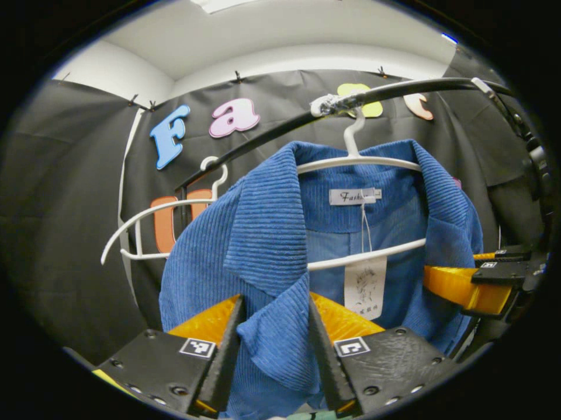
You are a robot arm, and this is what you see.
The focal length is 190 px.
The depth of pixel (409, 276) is 0.15 meters.
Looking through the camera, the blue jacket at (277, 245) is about 0.11 meters away.
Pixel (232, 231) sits 0.12 meters from the camera.
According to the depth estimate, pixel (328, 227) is 0.16 meters from the camera.
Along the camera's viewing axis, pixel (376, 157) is 0.14 meters out.
